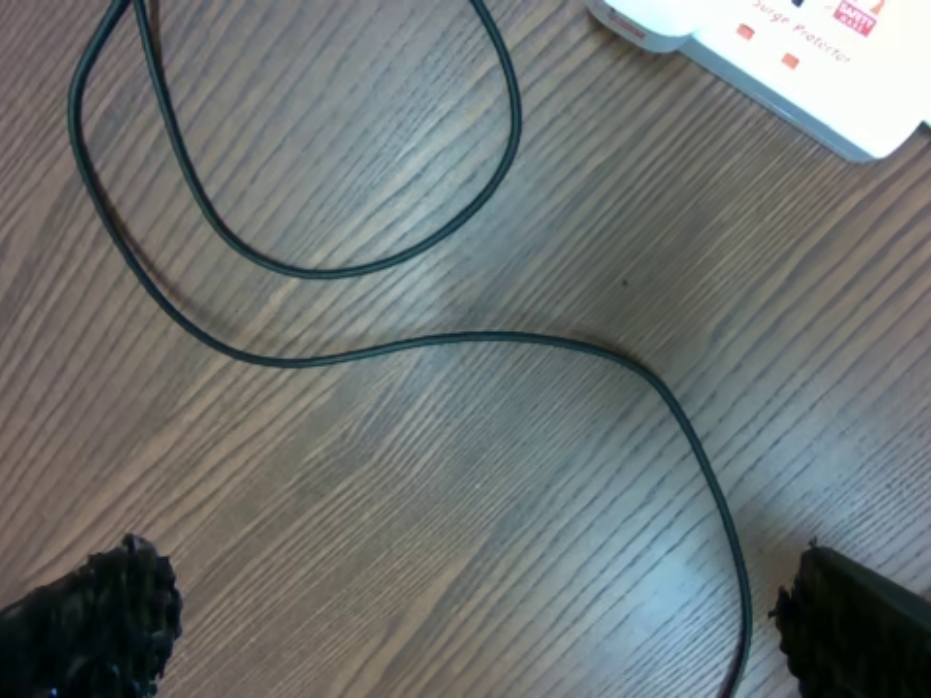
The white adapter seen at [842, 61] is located 26.6 cm from the end effector's fingertips.
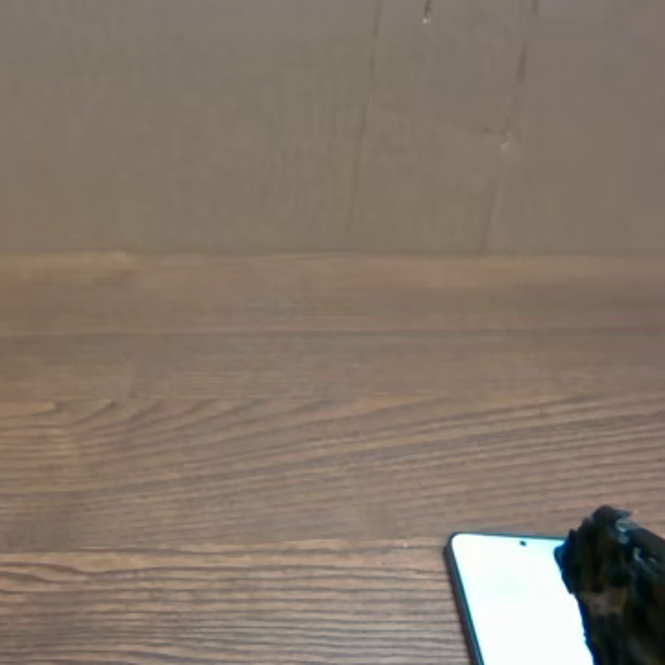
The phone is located 23.7 cm from the end effector's fingertips.
